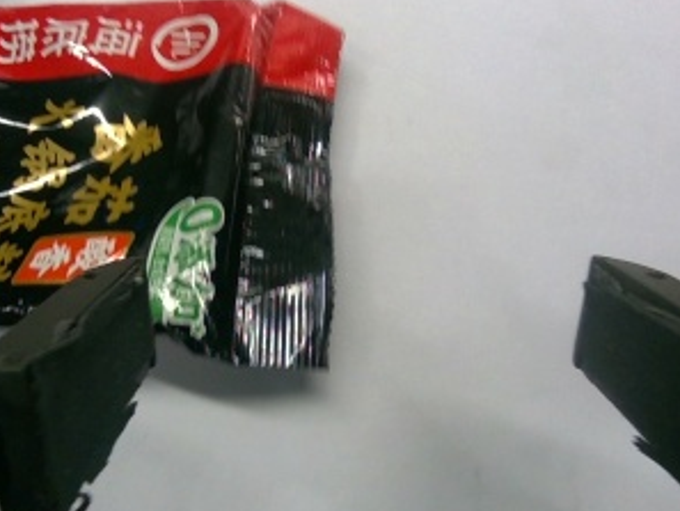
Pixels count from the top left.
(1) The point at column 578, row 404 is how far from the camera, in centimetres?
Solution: 14.6 cm.
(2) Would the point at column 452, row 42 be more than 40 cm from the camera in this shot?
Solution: No.
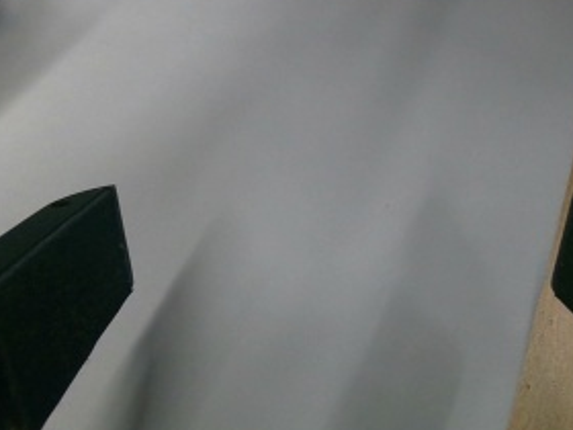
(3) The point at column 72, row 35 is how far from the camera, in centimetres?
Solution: 16.5 cm.
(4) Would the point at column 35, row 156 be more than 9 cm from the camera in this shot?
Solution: Yes.
